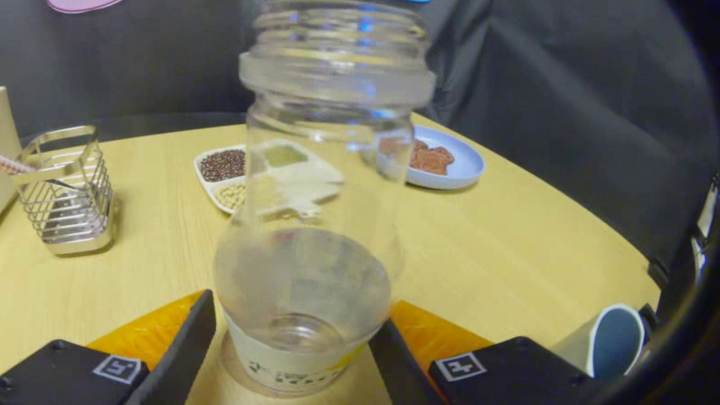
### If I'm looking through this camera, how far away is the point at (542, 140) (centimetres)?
83.5 centimeters

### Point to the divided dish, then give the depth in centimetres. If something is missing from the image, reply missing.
(231, 174), 27.2 centimeters

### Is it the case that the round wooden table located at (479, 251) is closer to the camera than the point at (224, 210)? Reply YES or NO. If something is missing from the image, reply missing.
NO

